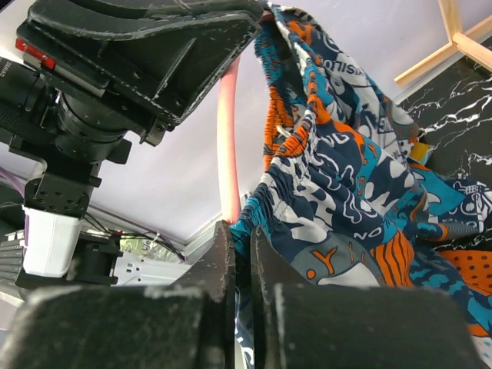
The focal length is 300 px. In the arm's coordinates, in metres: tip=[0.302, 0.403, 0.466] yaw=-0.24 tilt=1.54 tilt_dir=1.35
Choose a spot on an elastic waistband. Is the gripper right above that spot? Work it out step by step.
Elastic waistband: at (265, 192)
Going straight down, the gripper lands at: (245, 226)
Error right in the picture ≈ 0.014 m
Error up in the picture ≈ 0.015 m
Picture right, in the arm's axes = (cos(yaw), sin(yaw)) = (cos(-0.24), sin(-0.24)) = (0.971, -0.238)
Picture up, in the arm's axes = (-sin(yaw), cos(yaw)) = (0.238, 0.971)
Move = error right × picture right + error up × picture up = 0.014 × (0.971, -0.238) + 0.015 × (0.238, 0.971) = (0.017, 0.011) m
Target = tip + move = (0.302, 0.403) + (0.017, 0.011) = (0.319, 0.414) m
Length of the move = √(0.017² + 0.011²) = 0.02025 m
Lined up (within 0.02 m)? 0.02025 ≥ 0.02, so no
